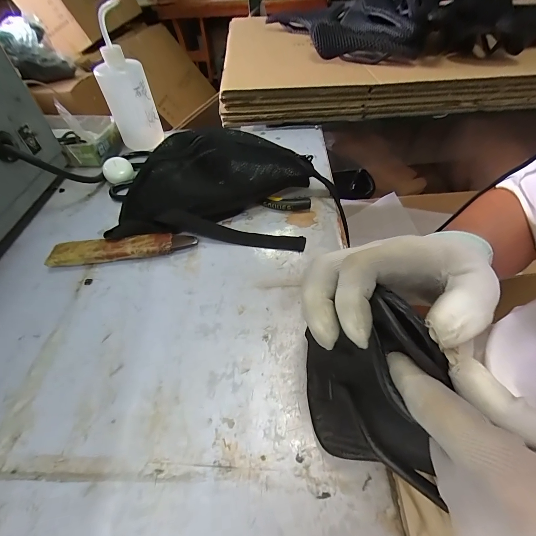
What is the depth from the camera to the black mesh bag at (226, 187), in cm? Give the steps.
Edge pixels: (109, 229), (349, 245)
Actual size across the line of sight ≈ 33.4 cm
Apparent size = sqrt((349 - 109)^2 + (245 - 229)^2) = 241 px
Focal length ≈ 290 px
Depth = focal length * actual size / apparent size = 290 * 33.4 / 241 = 40.2 cm
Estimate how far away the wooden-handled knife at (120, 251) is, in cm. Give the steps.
Edge pixels: (48, 256), (197, 242)
Actual size across the line of sight ≈ 19.8 cm
Apparent size = sqrt((197 - 48)^2 + (256 - 242)^2) = 150 px
Depth = focal length * actual size / apparent size = 290 * 19.8 / 150 = 38.3 cm
